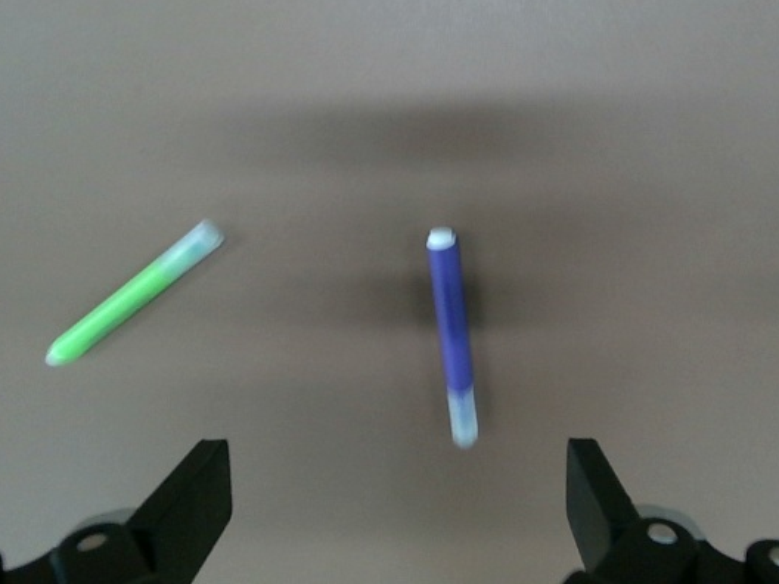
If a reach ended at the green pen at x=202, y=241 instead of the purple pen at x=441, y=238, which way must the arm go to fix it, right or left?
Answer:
Right.
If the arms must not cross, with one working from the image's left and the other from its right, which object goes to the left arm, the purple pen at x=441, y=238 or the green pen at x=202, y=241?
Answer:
The green pen.
